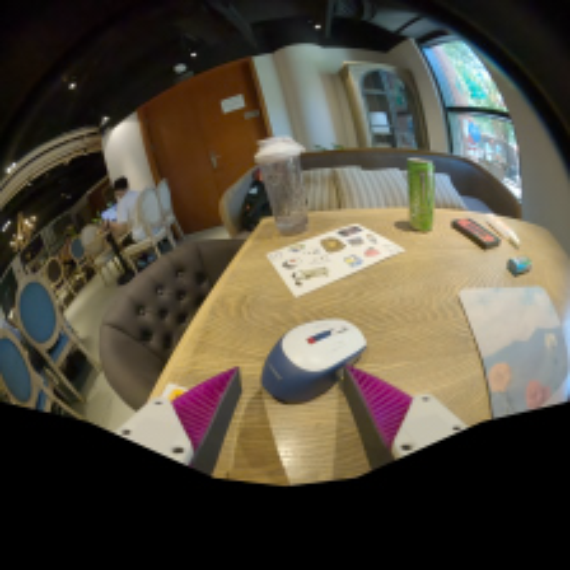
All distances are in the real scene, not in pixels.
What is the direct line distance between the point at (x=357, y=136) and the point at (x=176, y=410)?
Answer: About 294.3 cm.
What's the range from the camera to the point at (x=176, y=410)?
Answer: About 8.9 cm.
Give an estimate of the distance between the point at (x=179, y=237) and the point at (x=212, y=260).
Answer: About 291.4 cm.
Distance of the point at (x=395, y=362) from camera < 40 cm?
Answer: Yes.
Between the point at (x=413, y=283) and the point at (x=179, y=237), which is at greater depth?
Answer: The point at (x=179, y=237).
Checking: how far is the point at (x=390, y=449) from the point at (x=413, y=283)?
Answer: About 27.3 cm.
